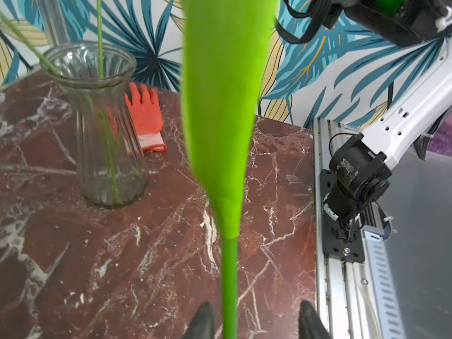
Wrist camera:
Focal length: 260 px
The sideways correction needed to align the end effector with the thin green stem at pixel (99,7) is 19.9 centimeters to the left.
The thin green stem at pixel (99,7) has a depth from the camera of 33.2 centimeters.
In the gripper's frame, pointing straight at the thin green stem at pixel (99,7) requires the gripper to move up.
